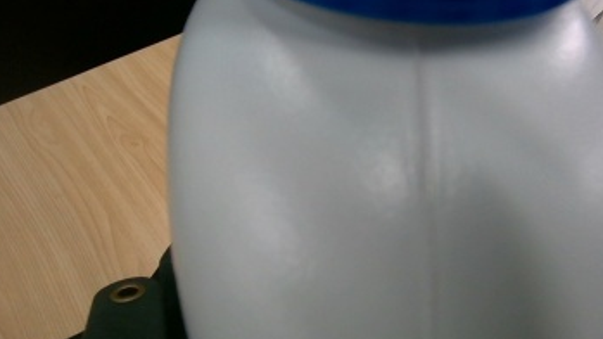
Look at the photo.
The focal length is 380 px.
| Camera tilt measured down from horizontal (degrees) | 49 |
